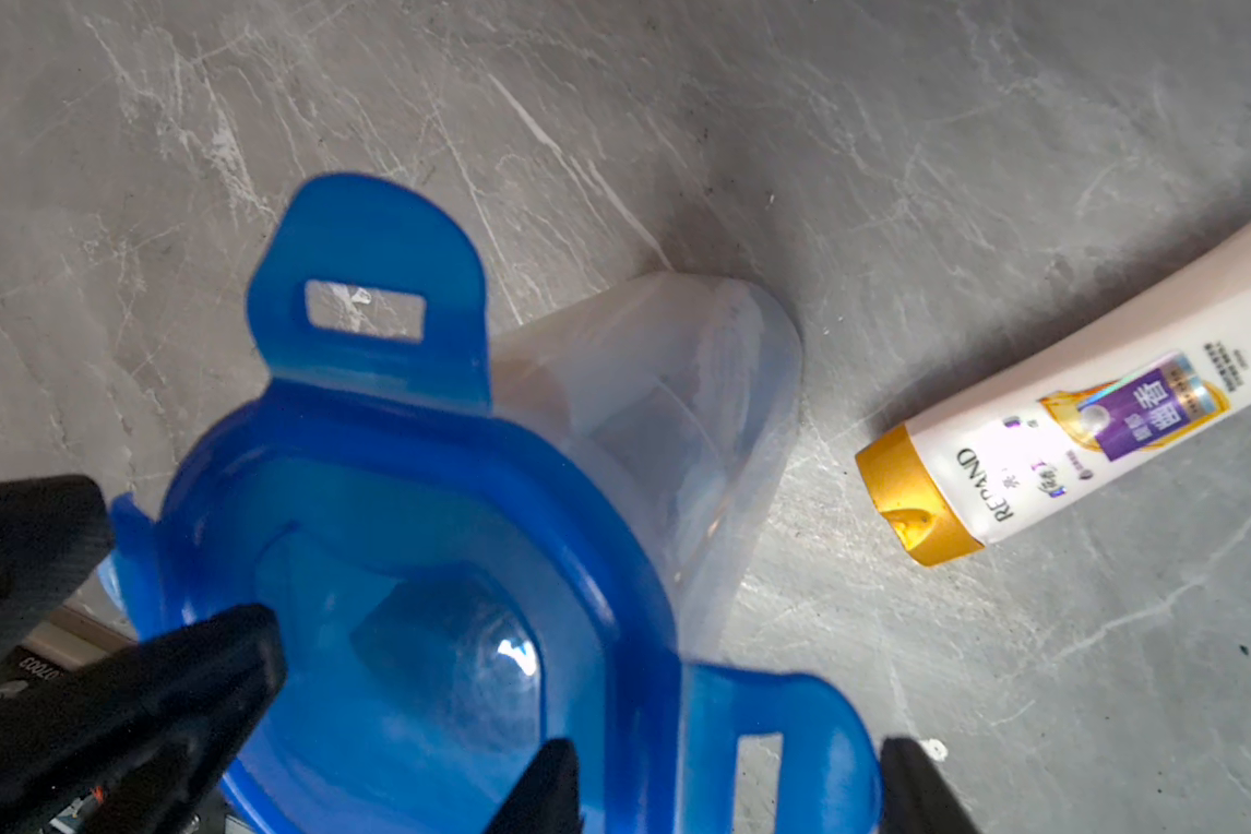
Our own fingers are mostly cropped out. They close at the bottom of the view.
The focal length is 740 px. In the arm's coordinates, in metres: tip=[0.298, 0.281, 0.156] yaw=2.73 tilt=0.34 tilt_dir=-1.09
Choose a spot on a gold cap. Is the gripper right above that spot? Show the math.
Gold cap: at (913, 504)
Going straight down, the gripper lands at: (730, 777)
Gap right in the image ≈ 0.020 m
Gap up in the image ≈ -0.015 m, ignoring height (the point only appears above the landing spot because of the viewpoint)
Image right, in the arm's axes = (cos(yaw), sin(yaw)) = (cos(2.73), sin(2.73)) = (-0.916, 0.400)
Image up, in the arm's axes = (-sin(yaw), cos(yaw)) = (-0.400, -0.916)
Move = gap right · image right + gap up · image up = 0.020 · (-0.916, 0.400) + (-0.015) · (-0.400, -0.916) = (-0.012, 0.022) m
Target = tip + move = (0.298, 0.281) + (-0.012, 0.022) = (0.286, 0.303) m
Length of the move = √((-0.012)² + 0.022²) = 0.025 m
Lined up (within 0.02 m)? 0.025 ≥ 0.02, so no
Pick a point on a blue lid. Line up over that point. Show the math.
Blue lid: at (454, 578)
Going straight down, the gripper lands at: (730, 777)
Gap right in the image ≈ -0.036 m
Gap up in the image ≈ 0.023 m
Image right, in the arm's axes = (cos(yaw), sin(yaw)) = (cos(2.73), sin(2.73)) = (-0.916, 0.400)
Image up, in the arm's axes = (-sin(yaw), cos(yaw)) = (-0.400, -0.916)
Move = gap right · image right + gap up · image up = -0.036 · (-0.916, 0.400) + 0.023 · (-0.400, -0.916) = (0.024, -0.035) m
Target = tip + move = (0.298, 0.281) + (0.024, -0.035) = (0.322, 0.246) m
Length of the move = √(0.024² + (-0.035)²) = 0.042 m
Lined up to begin with (within 0.02 m)? 0.042 ≥ 0.02, so no
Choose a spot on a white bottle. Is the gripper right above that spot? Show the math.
White bottle: at (1247, 323)
Going straight down, the gripper lands at: (730, 777)
Gap right in the image ≈ 0.092 m
Gap up in the image ≈ 0.039 m
Image right, in the arm's axes = (cos(yaw), sin(yaw)) = (cos(2.73), sin(2.73)) = (-0.916, 0.400)
Image up, in the arm's axes = (-sin(yaw), cos(yaw)) = (-0.400, -0.916)
Move = gap right · image right + gap up · image up = 0.092 · (-0.916, 0.400) + 0.039 · (-0.400, -0.916) = (-0.100, 0.001) m
Target = tip + move = (0.298, 0.281) + (-0.100, 0.001) = (0.198, 0.282) m
Length of the move = √((-0.100)² + 0.001²) = 0.100 m
Lined up (within 0.02 m)? 0.100 ≥ 0.02, so no
